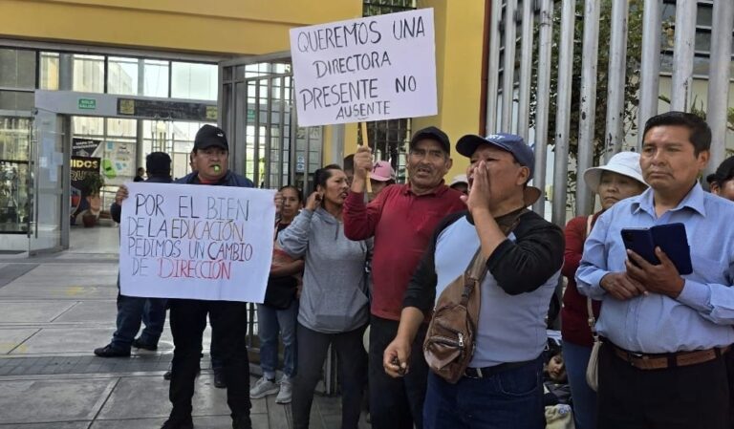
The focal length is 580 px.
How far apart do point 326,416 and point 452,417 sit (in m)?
2.29

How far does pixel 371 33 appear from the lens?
3.48 metres

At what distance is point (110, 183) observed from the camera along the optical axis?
2147cm

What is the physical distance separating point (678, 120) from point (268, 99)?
3.66 metres

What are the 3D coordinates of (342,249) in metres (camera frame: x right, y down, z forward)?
(-0.15, 0.22, 3.65)

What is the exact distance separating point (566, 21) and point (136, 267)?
3.26m

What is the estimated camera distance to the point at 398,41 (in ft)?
11.2

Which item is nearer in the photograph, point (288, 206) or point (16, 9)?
point (288, 206)

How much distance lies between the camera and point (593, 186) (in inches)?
123

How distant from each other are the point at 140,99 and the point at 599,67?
395 inches

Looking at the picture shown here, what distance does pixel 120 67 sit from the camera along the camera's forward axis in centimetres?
1547

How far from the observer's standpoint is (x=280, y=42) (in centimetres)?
605

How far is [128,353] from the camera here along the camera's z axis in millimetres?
5742

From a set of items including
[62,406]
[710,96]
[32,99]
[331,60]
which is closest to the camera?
[710,96]

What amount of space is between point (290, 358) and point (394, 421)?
5.48 feet

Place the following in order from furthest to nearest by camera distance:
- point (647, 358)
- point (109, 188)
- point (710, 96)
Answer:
point (109, 188)
point (710, 96)
point (647, 358)

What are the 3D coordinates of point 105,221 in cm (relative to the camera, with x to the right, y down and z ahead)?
(-897, 23, 1975)

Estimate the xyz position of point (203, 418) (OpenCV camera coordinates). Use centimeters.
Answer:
(-123, 153, 432)

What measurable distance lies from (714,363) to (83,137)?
867 inches

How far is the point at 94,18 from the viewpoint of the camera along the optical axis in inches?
222

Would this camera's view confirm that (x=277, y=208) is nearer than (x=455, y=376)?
No

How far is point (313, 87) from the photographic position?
3.69 meters

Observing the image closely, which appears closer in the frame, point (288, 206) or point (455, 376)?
point (455, 376)
